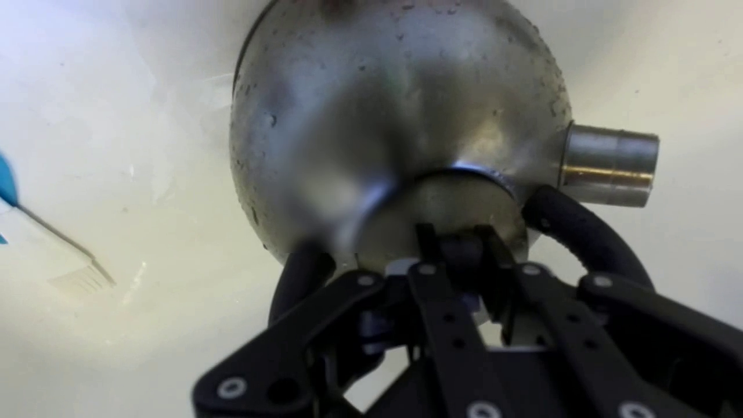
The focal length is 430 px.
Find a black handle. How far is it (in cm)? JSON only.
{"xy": [586, 238], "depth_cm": 14.9}
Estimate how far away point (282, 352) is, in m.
0.092
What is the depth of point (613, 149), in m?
0.165
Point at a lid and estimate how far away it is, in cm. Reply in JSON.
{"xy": [447, 200], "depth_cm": 15.0}
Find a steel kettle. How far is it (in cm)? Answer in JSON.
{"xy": [400, 104], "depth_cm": 14.7}
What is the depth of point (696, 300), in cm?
48.5
